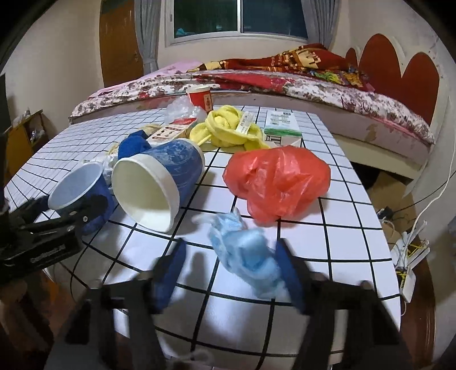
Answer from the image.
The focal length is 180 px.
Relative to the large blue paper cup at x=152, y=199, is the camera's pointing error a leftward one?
No

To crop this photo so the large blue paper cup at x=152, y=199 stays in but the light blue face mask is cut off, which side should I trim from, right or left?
Right

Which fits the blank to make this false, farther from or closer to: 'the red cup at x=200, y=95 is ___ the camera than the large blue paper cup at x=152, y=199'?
Closer to

